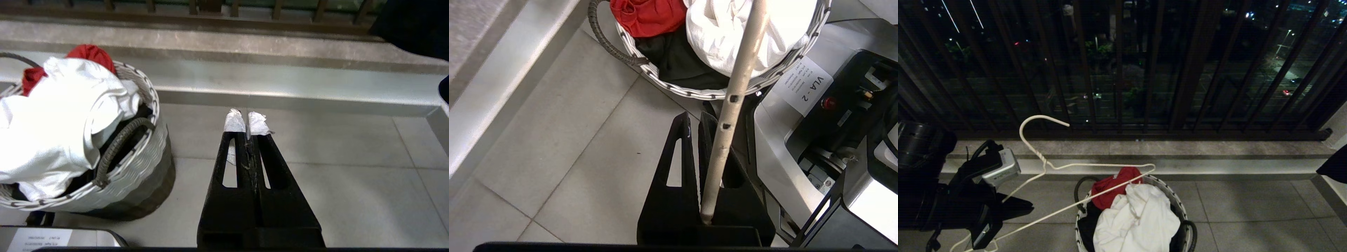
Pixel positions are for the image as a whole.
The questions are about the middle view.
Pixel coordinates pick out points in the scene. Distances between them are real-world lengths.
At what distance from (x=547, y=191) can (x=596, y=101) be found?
0.341m

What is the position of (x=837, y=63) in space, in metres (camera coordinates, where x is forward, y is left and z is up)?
(0.477, -0.344, 0.134)

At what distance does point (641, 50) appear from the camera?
1.334 ft

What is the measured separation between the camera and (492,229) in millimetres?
753

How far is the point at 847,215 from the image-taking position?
0.418m

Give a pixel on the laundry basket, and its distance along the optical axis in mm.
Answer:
[666,85], 399 mm

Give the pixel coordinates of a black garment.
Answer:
[677, 63]

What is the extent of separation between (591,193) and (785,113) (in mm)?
627

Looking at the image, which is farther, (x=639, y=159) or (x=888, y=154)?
(x=639, y=159)

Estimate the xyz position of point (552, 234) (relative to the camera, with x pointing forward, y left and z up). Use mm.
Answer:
(761, 405, -357)

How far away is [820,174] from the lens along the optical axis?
535 mm

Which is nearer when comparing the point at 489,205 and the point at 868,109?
the point at 868,109

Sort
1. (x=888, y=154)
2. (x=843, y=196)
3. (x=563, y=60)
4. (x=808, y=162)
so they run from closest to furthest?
(x=888, y=154)
(x=843, y=196)
(x=808, y=162)
(x=563, y=60)

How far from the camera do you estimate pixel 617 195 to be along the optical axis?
75.8cm

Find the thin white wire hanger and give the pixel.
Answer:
(729,115)

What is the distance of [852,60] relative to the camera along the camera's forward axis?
1.576 feet

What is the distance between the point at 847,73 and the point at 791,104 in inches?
5.45

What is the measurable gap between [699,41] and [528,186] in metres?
0.727

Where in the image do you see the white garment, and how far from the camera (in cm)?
[723, 31], 33.7 cm

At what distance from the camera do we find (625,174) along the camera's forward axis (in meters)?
0.751

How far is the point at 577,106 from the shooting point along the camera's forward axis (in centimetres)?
72.4
